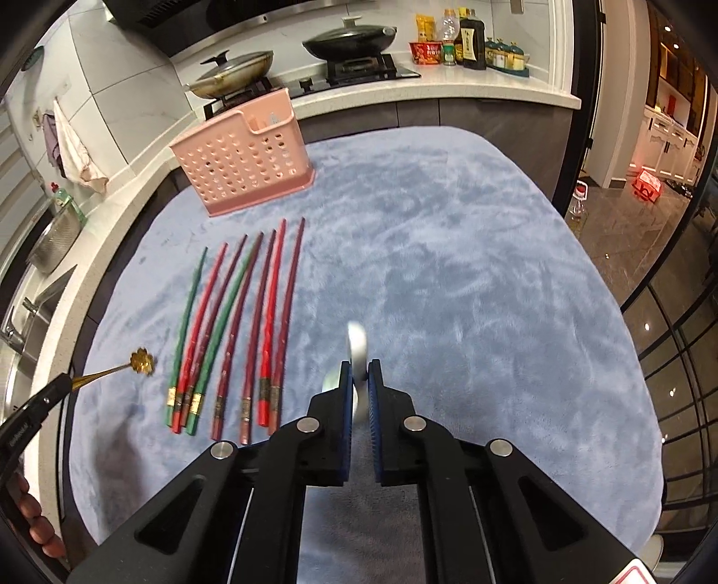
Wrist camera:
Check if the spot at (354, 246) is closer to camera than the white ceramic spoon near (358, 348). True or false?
False

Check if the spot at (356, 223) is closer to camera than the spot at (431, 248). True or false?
False

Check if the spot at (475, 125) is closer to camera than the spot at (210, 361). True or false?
False

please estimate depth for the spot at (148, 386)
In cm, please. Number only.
23.2

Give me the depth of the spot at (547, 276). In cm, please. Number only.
21.6

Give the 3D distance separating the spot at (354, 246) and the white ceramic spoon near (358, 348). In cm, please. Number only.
18.8

